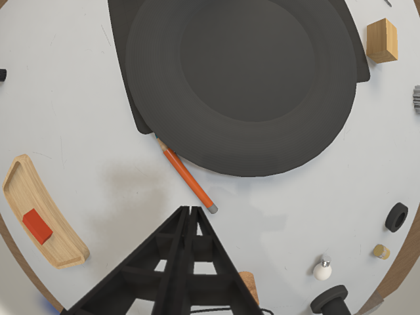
So which is further, the surface at (63, 97) or the bulb at (323, 269)? Answer: The bulb at (323, 269).
What's the camera depth reading for the plate at (242, 80), in cm? Answer: 15.7 cm.
Length of the straight line joining the bulb at (323, 269) and the battery at (381, 252), in cm? Answer: 15.5 cm.
Please give distance of the tray at (28, 200) from the pen at (187, 177). [cm] Answer: 31.3 cm.
Give me the direct distance from the plate at (242, 80) to the block at (376, 44). [cm] Answer: 18.5 cm.
Please report the distance between the lens and the tray at (28, 200). [cm] Answer: 20.6 cm.
depth of the battery at (381, 252)
[cm] Answer: 20.1 cm.
Is it more than 6 cm from the camera to the block at (376, 44)? Reply YES or NO. Answer: YES.
